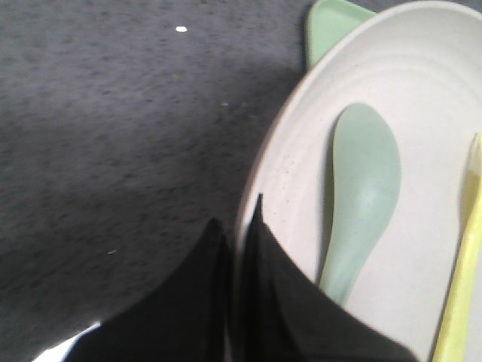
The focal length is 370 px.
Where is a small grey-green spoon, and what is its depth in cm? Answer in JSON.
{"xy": [367, 176], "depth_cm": 17.9}
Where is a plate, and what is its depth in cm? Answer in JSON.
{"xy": [409, 63], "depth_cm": 18.5}
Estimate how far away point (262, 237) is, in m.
0.10
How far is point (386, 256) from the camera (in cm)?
18.8
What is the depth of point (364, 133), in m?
0.18
